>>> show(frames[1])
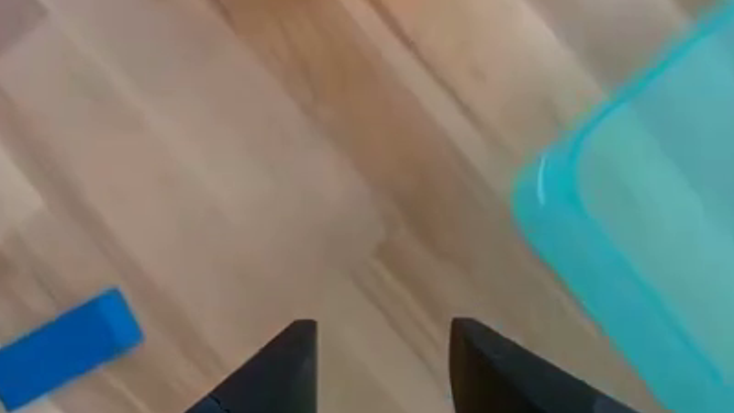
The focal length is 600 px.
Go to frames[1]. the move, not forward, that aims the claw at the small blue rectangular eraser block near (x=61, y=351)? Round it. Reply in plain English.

It needs 4 inches left and 2 inches down.

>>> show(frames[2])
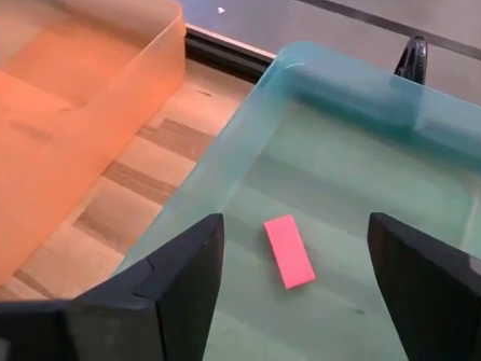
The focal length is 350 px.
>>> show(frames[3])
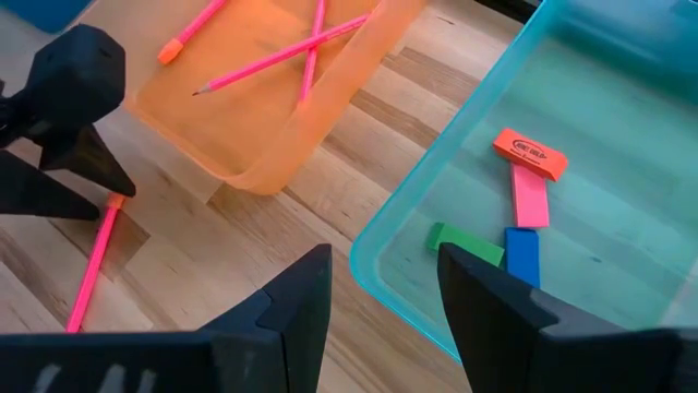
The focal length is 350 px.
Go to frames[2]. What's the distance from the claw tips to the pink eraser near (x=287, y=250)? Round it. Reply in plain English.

I'd put it at 5 inches.

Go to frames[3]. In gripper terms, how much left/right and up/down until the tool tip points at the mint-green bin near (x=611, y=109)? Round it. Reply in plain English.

The offset is 7 inches right and 1 inch up.

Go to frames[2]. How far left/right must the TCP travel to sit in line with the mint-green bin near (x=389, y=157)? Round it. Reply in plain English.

About 4 inches right.

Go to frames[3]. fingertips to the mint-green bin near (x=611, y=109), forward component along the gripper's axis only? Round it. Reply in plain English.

The mint-green bin near (x=611, y=109): 7 inches.

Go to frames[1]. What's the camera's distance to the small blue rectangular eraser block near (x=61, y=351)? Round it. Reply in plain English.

It's 8 inches away.

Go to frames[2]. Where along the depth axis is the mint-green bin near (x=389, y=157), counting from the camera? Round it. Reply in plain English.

About 11 inches.

